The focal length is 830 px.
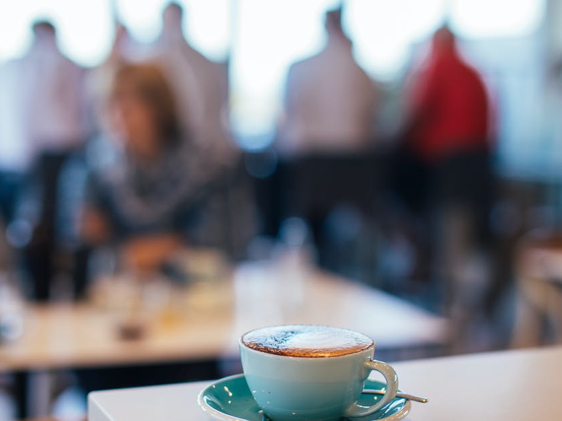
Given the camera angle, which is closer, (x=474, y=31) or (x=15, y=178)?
(x=15, y=178)

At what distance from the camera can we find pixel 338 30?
455 centimetres

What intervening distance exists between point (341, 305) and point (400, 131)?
106 inches

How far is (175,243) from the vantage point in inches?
105

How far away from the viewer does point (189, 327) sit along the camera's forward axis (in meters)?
2.06

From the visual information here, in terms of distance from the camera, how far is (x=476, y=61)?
602 centimetres

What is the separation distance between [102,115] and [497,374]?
8.42 feet

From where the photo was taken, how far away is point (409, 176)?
496 centimetres

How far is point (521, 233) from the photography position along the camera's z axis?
5240 millimetres

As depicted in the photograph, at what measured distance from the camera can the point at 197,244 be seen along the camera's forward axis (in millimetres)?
2798

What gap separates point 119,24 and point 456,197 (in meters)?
2.20

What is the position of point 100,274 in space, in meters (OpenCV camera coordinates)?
(-0.52, 0.18, 2.39)

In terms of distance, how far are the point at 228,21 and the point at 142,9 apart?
0.58 metres

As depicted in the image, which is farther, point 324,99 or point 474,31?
point 474,31

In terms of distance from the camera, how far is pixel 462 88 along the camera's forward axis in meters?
4.51

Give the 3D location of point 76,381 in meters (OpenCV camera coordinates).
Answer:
(-0.59, 0.49, 2.40)

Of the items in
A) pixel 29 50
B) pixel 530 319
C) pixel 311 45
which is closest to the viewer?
pixel 530 319

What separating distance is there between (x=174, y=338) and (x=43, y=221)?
32.5 inches

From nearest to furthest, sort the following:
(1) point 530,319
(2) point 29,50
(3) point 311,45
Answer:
(1) point 530,319 < (2) point 29,50 < (3) point 311,45

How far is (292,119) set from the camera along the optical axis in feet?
15.0

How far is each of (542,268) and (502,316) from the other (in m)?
1.83

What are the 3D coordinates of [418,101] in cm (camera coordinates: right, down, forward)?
(77, -61, 461)
